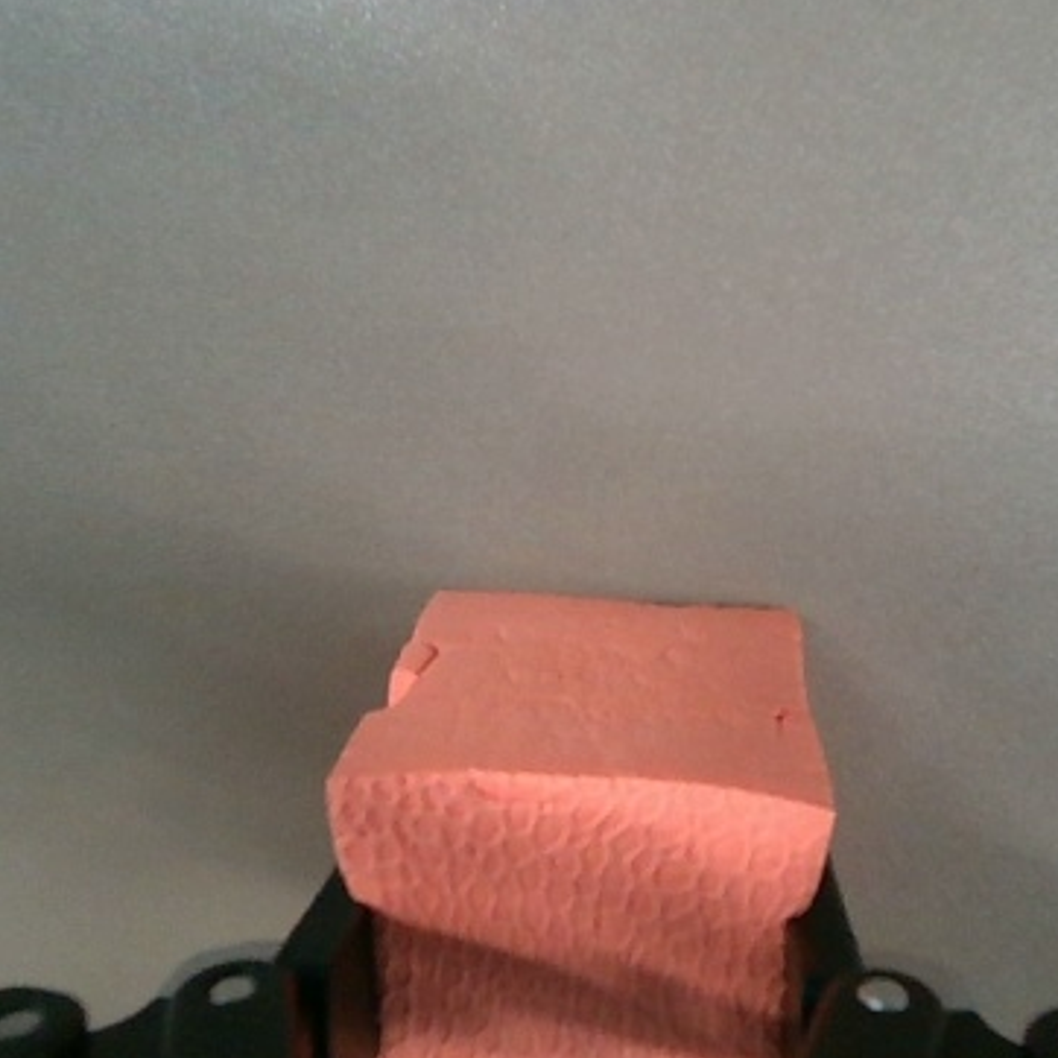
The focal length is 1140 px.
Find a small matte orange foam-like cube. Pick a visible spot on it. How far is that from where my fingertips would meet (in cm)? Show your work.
Where the fingertips would meet: at (589, 937), depth ≈ 16.4 cm
Small matte orange foam-like cube: at (583, 805), depth ≈ 13.1 cm
Forward = object depth - fingertip depth = 13.1 - 16.4 = -3.3 cm
Right of the fingertips ≈ 0.1 cm
Down from the fingertips ≈ -2.8 cm
Total distance = √(forward² + right² + down²) = √((-3.3)² + 0.1² + (-2.8)²) = 4.3 cm
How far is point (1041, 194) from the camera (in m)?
0.17
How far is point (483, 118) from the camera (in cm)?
16.7
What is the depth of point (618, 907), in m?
0.13
